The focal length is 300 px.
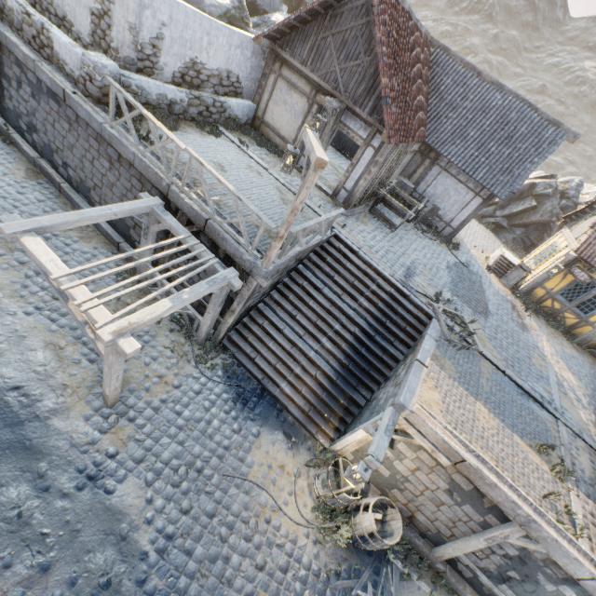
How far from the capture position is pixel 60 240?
917 centimetres

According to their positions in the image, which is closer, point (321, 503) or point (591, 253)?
point (321, 503)

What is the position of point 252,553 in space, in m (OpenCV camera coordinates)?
(-0.98, 5.54, 6.46)

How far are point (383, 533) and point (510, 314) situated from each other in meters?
10.4

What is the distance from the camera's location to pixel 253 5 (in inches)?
720

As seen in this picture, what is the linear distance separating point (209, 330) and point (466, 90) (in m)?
15.2

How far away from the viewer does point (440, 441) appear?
6.65 m

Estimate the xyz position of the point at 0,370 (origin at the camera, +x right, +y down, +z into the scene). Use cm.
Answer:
(-650, 158, 651)

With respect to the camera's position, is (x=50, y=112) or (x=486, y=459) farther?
(x=50, y=112)

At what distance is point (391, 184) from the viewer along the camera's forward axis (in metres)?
13.7

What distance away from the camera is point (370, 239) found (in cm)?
1137

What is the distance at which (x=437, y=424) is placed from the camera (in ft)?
22.2

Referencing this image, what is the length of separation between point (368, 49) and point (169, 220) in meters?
8.10

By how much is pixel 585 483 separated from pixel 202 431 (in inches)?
397

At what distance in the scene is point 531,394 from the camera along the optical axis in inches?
368

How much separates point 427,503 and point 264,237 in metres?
8.12

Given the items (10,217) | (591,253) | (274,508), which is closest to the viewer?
(10,217)

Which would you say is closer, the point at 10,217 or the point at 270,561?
the point at 10,217

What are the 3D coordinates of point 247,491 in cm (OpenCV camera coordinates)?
(-122, 464, 716)

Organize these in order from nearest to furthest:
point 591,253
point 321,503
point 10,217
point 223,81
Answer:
point 10,217
point 321,503
point 223,81
point 591,253

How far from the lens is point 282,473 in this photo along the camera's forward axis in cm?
778

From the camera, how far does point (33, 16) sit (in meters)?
8.63

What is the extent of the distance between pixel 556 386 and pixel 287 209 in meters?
11.3
